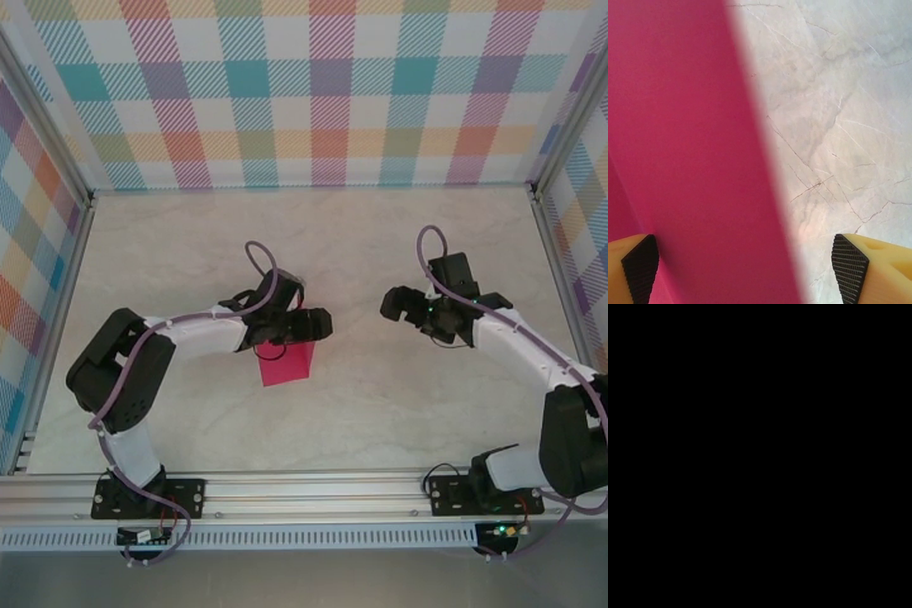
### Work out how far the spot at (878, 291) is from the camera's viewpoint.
0.066m

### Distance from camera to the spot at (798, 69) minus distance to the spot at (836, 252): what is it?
0.060m

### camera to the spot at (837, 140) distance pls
0.174m

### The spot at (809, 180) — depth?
0.159m

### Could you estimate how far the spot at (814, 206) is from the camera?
0.162m

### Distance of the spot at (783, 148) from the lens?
0.147m

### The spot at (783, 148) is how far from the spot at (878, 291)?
0.091m

